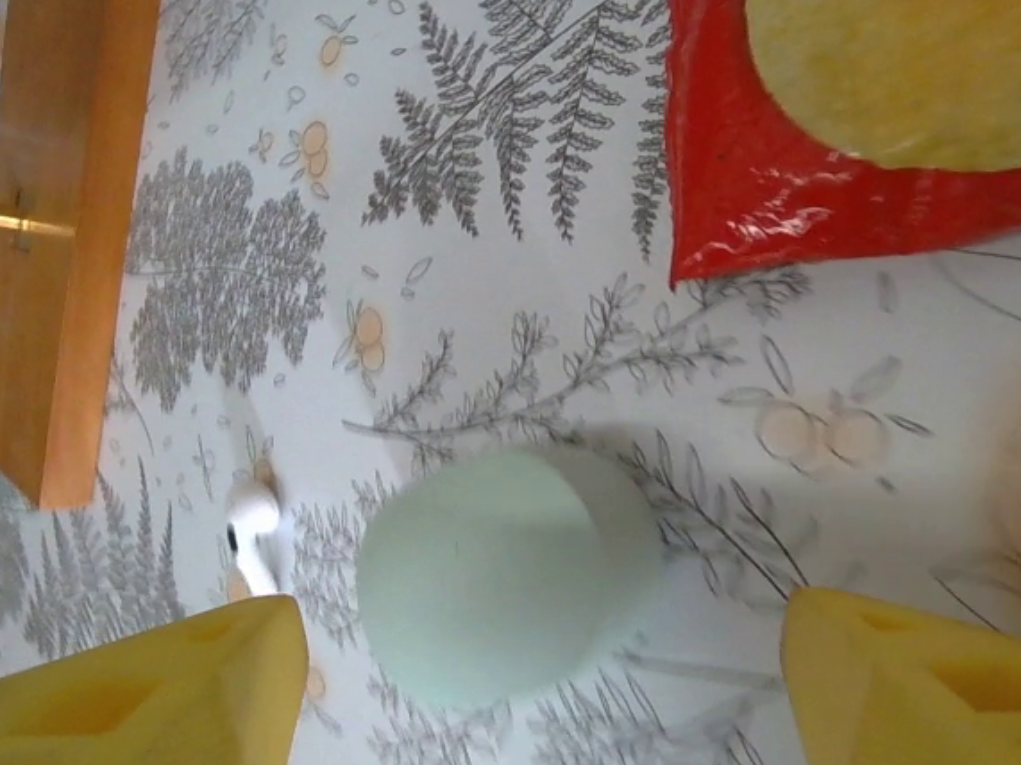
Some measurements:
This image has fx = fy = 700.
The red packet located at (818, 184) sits 94 millimetres from the camera.
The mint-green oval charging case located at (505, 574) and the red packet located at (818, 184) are 75 millimetres apart.
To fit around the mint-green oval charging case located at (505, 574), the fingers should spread 39 millimetres.
